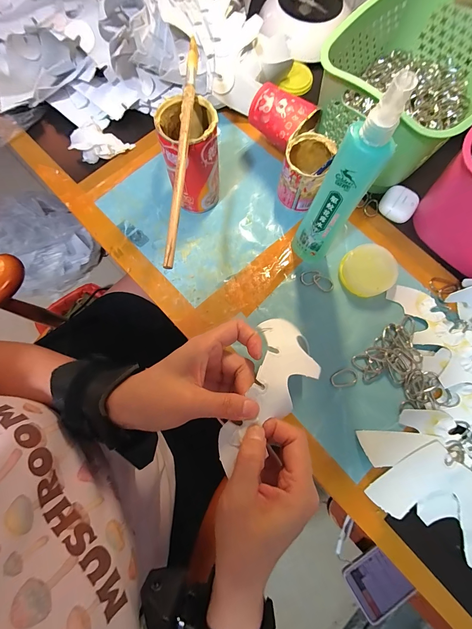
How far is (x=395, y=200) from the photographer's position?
0.387m

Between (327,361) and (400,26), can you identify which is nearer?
(327,361)

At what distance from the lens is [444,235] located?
36.2 centimetres

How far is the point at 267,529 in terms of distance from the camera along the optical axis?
0.625 feet

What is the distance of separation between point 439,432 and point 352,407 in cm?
10.1

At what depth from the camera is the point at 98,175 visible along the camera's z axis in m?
0.423

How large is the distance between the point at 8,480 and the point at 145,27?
0.512 meters

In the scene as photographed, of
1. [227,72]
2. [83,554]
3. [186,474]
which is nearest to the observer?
[83,554]

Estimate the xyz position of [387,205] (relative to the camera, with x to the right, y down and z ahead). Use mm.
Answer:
(209, -150, 390)

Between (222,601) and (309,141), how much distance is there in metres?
0.467

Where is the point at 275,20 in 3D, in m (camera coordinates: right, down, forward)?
(0.065, -0.478, 0.461)

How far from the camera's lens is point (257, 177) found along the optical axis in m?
0.419

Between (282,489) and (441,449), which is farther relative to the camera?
(441,449)

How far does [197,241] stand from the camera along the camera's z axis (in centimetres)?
39.3

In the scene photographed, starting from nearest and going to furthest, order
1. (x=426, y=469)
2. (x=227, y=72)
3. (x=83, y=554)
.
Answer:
(x=83, y=554) < (x=426, y=469) < (x=227, y=72)

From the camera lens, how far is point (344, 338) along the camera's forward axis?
36.3cm

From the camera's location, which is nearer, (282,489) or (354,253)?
(282,489)

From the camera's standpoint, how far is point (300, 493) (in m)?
0.196

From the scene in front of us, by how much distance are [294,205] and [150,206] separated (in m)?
0.204

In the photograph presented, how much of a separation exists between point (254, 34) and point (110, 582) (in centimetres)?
60.9

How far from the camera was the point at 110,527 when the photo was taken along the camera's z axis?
0.714 feet

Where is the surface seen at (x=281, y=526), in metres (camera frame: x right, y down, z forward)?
(0.031, 0.143, 0.192)

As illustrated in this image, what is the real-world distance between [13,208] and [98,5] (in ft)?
3.000
